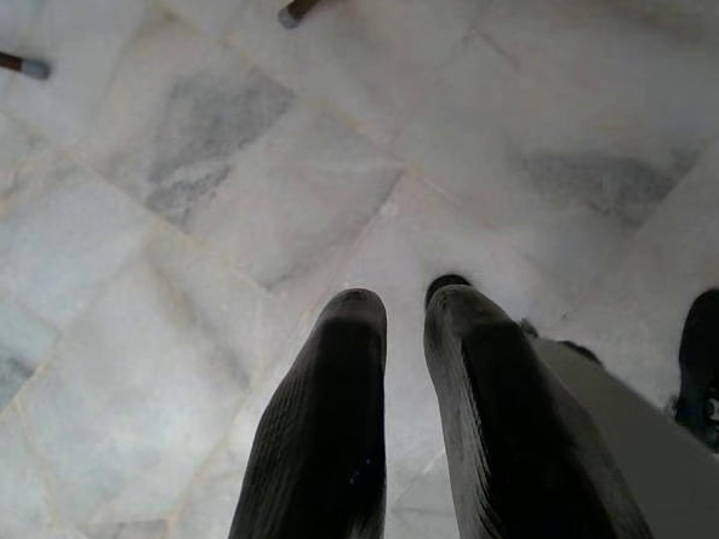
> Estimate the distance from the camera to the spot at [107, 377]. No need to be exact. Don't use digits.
seventy-three centimetres
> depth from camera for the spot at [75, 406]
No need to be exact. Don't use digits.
seventy-four centimetres
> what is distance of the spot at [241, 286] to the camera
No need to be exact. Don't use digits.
seventy centimetres
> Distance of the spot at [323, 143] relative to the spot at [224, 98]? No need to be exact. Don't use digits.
sixteen centimetres
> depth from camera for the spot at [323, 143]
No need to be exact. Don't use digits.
sixty-eight centimetres
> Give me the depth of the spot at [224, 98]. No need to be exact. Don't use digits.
seventy centimetres
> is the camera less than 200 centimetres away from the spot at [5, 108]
yes
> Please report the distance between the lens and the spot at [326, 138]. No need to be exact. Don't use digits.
sixty-eight centimetres
